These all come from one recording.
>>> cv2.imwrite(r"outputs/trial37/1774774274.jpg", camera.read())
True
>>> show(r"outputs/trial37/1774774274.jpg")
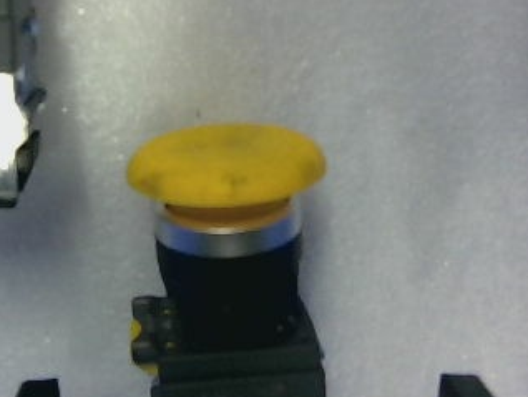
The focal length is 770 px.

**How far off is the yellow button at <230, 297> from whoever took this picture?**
6.1 inches

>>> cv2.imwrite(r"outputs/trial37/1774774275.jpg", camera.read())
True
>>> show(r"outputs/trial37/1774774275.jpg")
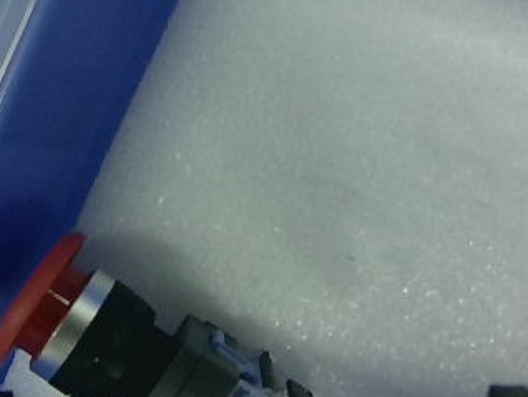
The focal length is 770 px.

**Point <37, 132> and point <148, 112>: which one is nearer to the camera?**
Point <37, 132>

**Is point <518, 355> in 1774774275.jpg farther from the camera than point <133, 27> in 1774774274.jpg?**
Yes

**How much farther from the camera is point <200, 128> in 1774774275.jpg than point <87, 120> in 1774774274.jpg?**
1.6 inches

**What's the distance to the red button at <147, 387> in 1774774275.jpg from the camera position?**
7.3 inches

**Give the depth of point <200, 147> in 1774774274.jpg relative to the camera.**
6.2 inches

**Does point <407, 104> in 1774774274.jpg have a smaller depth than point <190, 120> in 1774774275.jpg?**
Yes

